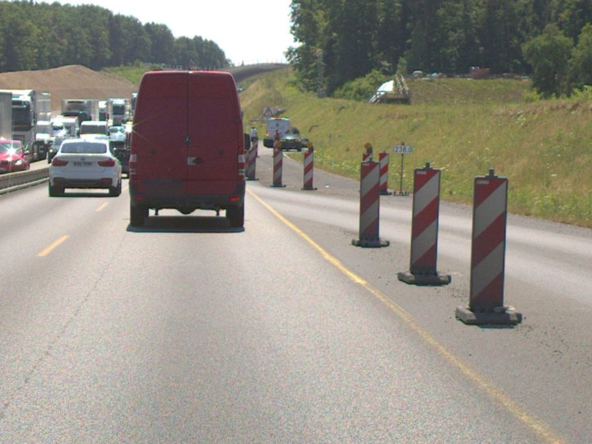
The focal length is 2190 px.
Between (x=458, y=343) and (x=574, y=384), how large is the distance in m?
2.62

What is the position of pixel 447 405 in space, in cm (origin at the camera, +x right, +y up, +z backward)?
(86, -104, -1254)

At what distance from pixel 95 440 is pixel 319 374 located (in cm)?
326

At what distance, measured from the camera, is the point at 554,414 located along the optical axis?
12.2 m

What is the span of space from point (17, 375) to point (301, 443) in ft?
11.1

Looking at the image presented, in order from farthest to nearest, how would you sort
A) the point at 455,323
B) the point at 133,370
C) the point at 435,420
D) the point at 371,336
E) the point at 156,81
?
the point at 156,81 > the point at 455,323 > the point at 371,336 > the point at 133,370 > the point at 435,420

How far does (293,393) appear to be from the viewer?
13.1 metres

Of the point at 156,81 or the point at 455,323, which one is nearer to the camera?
the point at 455,323

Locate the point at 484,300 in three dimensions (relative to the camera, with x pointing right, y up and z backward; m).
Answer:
(1.75, -0.73, -20.43)

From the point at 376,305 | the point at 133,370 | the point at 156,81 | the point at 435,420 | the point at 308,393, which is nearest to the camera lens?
the point at 435,420

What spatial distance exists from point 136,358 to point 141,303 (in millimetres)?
4645

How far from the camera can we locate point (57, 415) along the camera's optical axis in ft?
38.5

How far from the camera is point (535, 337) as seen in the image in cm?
1671

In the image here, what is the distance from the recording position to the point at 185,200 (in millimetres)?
35582

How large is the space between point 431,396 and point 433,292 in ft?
26.7

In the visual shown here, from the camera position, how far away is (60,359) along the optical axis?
14.7 m

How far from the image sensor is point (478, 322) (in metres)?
18.1

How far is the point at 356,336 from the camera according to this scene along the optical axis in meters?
16.6

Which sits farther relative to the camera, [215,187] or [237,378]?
[215,187]

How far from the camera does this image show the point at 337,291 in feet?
70.1

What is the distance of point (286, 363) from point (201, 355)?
0.79 meters

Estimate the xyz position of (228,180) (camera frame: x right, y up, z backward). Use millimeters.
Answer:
(-1099, 675, -35562)

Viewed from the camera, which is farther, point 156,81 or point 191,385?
point 156,81
